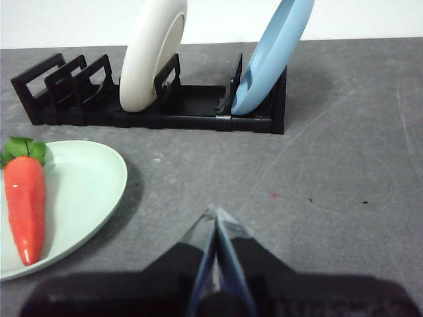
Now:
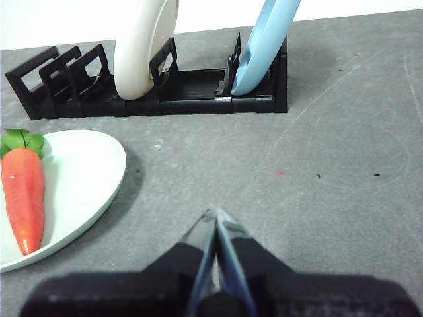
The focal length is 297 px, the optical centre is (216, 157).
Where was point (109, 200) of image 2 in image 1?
[109, 214]
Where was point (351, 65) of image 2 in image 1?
[346, 90]
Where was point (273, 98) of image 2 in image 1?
[271, 119]
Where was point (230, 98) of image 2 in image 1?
[230, 117]
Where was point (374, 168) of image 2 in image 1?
[363, 195]
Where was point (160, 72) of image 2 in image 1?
[163, 85]
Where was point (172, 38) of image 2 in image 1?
[177, 54]
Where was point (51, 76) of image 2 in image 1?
[56, 83]
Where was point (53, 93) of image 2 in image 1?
[57, 100]
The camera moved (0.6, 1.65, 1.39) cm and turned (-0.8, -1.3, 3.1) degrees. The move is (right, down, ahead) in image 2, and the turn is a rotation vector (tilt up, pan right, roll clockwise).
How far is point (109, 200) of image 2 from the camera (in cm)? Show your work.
In image 1: (109, 214)
Lens distortion: small
With the camera's turn undone = (109, 214) rotated by (0.8, 1.3, -3.1) degrees = (120, 215)
Shift in y = 215 - 200 = 15 px
Pixels from centre = 215 - 157 = 58 px
Depth = (focal length * move down - pixels from centre * move ahead) / shift = (297 * 1.65 - 58 * 1.39) / 15 = (490.05 - 80.62) / 15 = 409.43 / 15 = 27.3 cm
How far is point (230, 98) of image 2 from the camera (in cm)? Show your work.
In image 1: (230, 117)
Lens distortion: small
With the camera's turn undone = (230, 117) rotated by (0.8, 1.3, -3.1) degrees = (234, 112)
Shift in y = 112 - 98 = 14 px
Pixels from centre = 112 - 157 = -45 px
Depth = (focal length * move down - pixels from centre * move ahead) / shift = (297 * 1.65 - (-45) * 1.39) / 14 = (490.05 - (-62.55)) / 14 = 552.6 / 14 = 39.5 cm
